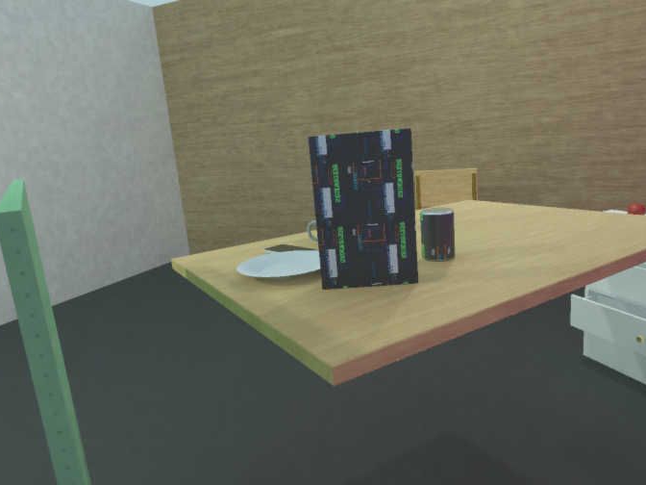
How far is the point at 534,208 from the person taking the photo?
1583mm

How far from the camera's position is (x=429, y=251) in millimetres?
1057

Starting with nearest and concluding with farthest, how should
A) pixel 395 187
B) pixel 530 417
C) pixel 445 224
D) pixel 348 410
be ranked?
pixel 395 187, pixel 445 224, pixel 530 417, pixel 348 410

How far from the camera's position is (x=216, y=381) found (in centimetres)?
241.6

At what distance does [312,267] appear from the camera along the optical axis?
3.592 ft

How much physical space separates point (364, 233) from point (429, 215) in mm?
203

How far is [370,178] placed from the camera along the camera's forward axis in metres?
0.885

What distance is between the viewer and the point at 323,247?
0.919m

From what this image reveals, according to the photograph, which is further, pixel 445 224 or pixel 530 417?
pixel 530 417

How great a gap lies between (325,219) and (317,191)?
54 millimetres

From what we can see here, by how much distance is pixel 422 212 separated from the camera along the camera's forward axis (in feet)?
3.472

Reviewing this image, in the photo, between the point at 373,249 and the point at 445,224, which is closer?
the point at 373,249

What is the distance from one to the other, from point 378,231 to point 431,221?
187mm

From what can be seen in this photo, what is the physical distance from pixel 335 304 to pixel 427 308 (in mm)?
160

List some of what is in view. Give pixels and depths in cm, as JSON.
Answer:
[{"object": "box", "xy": [364, 208], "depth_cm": 89.7}, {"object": "plate", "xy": [282, 266], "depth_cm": 112.8}, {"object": "can", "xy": [437, 234], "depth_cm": 103.9}]

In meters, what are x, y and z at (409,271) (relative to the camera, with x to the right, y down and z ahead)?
(0.164, 0.056, 0.918)

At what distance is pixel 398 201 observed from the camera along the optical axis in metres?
0.891

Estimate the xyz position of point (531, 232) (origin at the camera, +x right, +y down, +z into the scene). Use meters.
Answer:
(0.546, -0.027, 1.251)
